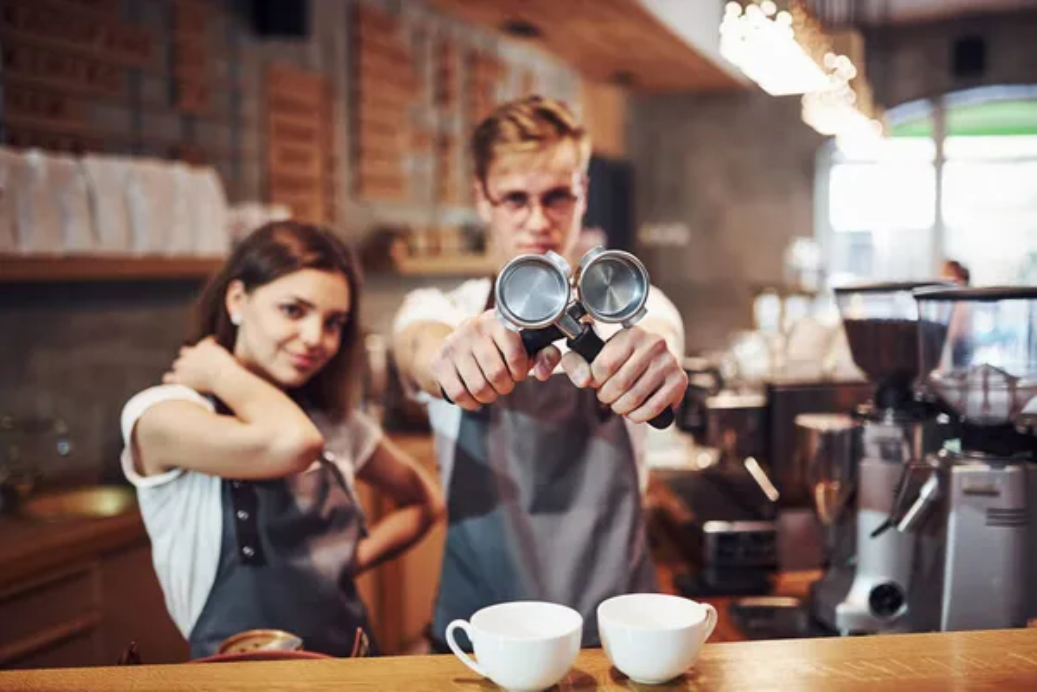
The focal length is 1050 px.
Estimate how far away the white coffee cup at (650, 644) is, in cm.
116.1
